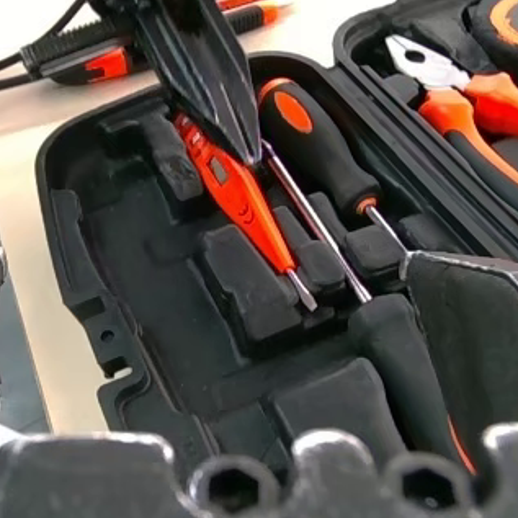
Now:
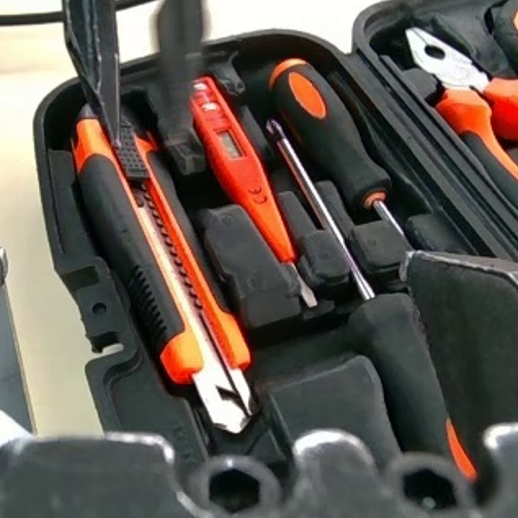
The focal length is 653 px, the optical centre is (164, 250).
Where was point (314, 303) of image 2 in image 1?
[314, 308]
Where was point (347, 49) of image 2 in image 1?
[328, 64]
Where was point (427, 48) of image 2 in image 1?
[407, 53]
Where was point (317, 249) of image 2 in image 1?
[312, 258]
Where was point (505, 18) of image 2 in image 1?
[482, 16]
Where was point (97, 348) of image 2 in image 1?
[108, 374]
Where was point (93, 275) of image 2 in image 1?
[100, 304]
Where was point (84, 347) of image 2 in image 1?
[97, 375]
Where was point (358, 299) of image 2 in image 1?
[356, 304]
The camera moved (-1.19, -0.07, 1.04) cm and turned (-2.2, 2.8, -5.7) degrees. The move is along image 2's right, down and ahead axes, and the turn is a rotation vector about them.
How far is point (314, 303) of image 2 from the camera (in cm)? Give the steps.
Same point in image 1: (314, 308)
Lens distortion: small
Corrected for the turn = (314, 308) rotated by (2.2, -2.8, 5.7) degrees = (275, 295)
Shift in x = 275 - 314 = -39 px
Pixels from centre = 275 - 164 = 111 px
Depth = (focal length * move right - pixels from centre * move ahead) / shift = (653 * (-1.19) - 111 * 1.04) / (-39) = (-777.07 - 115.44) / (-39) = -892.51 / (-39) = 22.9 cm
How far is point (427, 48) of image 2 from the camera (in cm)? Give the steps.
Same point in image 1: (407, 53)
Lens distortion: small
Corrected for the turn = (407, 53) rotated by (2.2, -2.8, 5.7) degrees = (393, 53)
Shift in x = 393 - 427 = -34 px
Pixels from centre = 393 - 164 = 229 px
Depth = (focal length * move right - pixels from centre * move ahead) / shift = (653 * (-1.19) - 229 * 1.04) / (-34) = (-777.07 - 238.16) / (-34) = -1015.23 / (-34) = 29.9 cm
